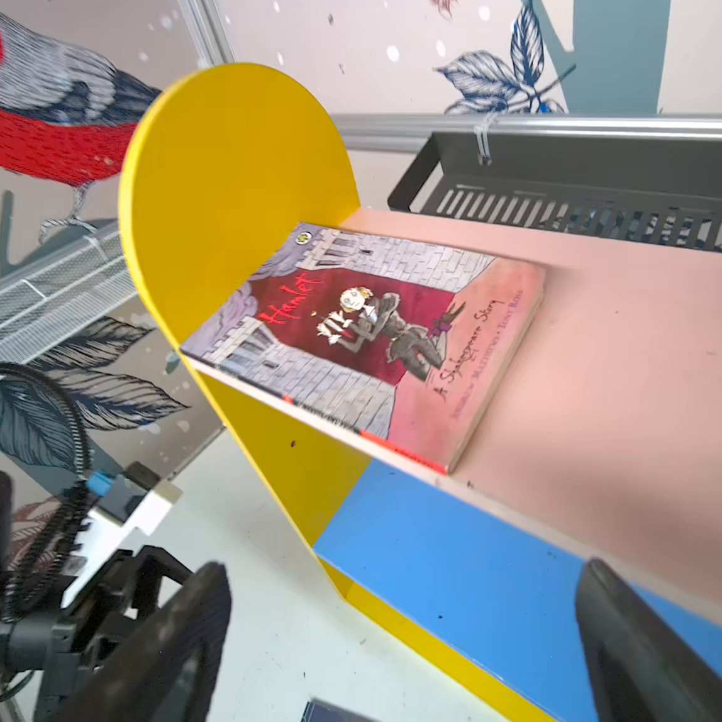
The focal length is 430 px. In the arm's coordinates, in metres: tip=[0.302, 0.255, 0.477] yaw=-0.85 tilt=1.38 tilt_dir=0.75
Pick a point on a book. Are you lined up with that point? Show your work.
Book: at (370, 333)
Going straight down, the gripper lands at: (437, 683)
Error right in the image ≈ -0.024 m
Error up in the image ≈ 0.152 m
Image right, in the arm's axes = (cos(yaw), sin(yaw)) = (cos(-0.85), sin(-0.85)) = (0.660, -0.751)
Image up, in the arm's axes = (-sin(yaw), cos(yaw)) = (0.751, 0.660)
Move = error right · image right + error up · image up = -0.024 · (0.660, -0.751) + 0.152 · (0.751, 0.660) = (0.098, 0.118) m
Target = tip + move = (0.302, 0.255) + (0.098, 0.118) = (0.400, 0.373) m
Length of the move = √(0.098² + 0.118²) = 0.153 m
Lined up (within 0.02 m)? 0.153 ≥ 0.02, so no
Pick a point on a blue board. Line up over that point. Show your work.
Blue board: at (475, 578)
Going straight down, the gripper lands at: (437, 683)
Error right in the image ≈ 0.016 m
Error up in the image ≈ 0.141 m
Image right, in the arm's axes = (cos(yaw), sin(yaw)) = (cos(-0.85), sin(-0.85)) = (0.660, -0.751)
Image up, in the arm's axes = (-sin(yaw), cos(yaw)) = (0.751, 0.660)
Move = error right · image right + error up · image up = 0.016 · (0.660, -0.751) + 0.141 · (0.751, 0.660) = (0.116, 0.081) m
Target = tip + move = (0.302, 0.255) + (0.116, 0.081) = (0.418, 0.336) m
Length of the move = √(0.116² + 0.081²) = 0.141 m
Lined up already (within 0.02 m)? 0.141 ≥ 0.02, so no
